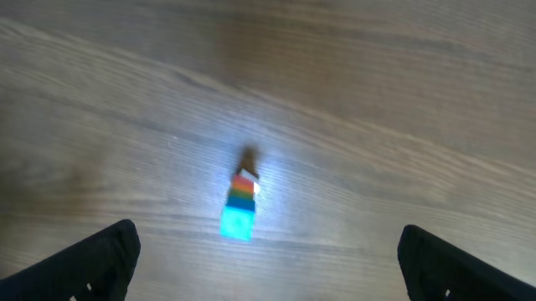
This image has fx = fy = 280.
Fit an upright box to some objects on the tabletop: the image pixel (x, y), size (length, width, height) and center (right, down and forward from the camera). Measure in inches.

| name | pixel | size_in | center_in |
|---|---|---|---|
| colorful block stack | [238, 215] | [1.2, 1.1, 5.0] | [-1.1, 2.0, 11.5] |

